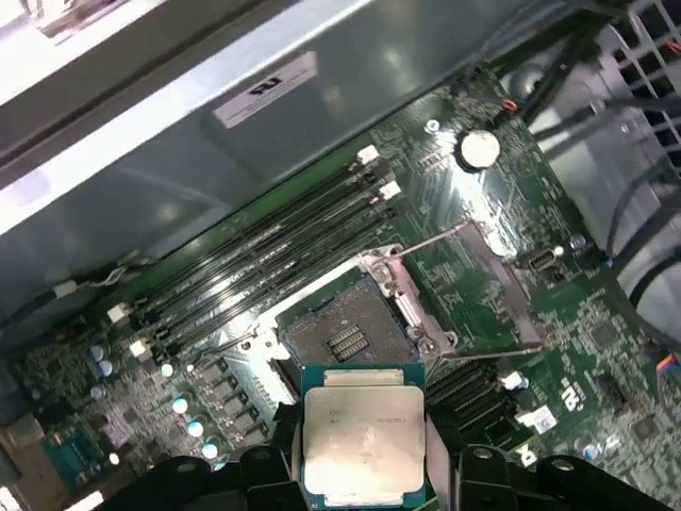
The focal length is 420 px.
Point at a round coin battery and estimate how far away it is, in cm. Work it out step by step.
Location: (480, 147)
Endpoints: (453, 151), (500, 151)
Apparent size = 500 - 453 = 47 px
Physical size ≈ 2.4 cm
Depth = focal length · physical size / apparent size = 420 · 2.4 / 47 = 21.4 cm
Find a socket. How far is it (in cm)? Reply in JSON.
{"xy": [347, 329], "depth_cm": 22.5}
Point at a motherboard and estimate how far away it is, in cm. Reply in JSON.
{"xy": [596, 340], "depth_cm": 23.1}
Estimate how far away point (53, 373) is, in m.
0.227
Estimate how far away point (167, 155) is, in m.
0.114
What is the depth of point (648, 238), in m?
0.181
